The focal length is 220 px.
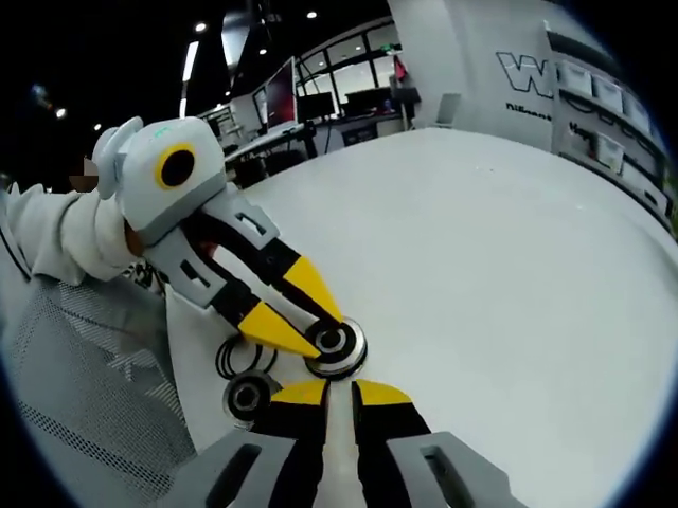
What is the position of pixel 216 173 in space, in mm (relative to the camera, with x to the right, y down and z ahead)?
(-81, -61, 119)

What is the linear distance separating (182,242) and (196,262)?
0.018m

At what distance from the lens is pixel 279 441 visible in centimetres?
4.9

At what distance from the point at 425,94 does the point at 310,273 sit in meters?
2.267

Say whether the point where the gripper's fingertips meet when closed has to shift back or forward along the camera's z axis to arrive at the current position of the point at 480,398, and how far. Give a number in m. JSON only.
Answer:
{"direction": "back", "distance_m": 0.026}

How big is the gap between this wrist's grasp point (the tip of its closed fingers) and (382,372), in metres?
0.023

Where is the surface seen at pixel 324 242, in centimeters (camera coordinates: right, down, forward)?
(-2.0, -2.8, 24.9)

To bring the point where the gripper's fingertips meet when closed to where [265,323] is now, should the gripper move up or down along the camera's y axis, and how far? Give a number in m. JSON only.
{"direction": "up", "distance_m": 0.031}

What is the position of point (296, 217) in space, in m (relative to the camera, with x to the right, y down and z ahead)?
(-0.067, -0.072, 0.314)

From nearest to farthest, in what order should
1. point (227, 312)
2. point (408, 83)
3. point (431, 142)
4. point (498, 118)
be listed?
1. point (227, 312)
2. point (431, 142)
3. point (498, 118)
4. point (408, 83)

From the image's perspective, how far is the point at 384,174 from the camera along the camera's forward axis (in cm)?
37.4

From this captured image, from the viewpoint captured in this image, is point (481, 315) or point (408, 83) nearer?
point (481, 315)

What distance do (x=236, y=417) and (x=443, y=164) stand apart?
472 mm

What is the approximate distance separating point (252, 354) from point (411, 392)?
0.121 meters

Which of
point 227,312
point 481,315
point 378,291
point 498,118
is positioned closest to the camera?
point 227,312

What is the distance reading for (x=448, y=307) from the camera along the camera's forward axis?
15.4 centimetres

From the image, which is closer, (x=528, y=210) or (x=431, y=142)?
(x=528, y=210)

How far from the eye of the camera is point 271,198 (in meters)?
0.402

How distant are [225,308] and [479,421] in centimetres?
16.2

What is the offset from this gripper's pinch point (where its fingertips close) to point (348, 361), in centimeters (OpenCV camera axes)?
(-0.1, -0.7, -0.2)

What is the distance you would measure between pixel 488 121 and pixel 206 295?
78.41 inches

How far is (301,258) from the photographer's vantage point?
140 mm

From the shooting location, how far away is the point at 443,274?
0.178 meters

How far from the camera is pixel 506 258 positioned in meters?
0.171

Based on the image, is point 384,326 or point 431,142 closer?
point 384,326

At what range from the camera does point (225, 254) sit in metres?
0.286

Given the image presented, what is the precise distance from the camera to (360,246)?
23.0 cm
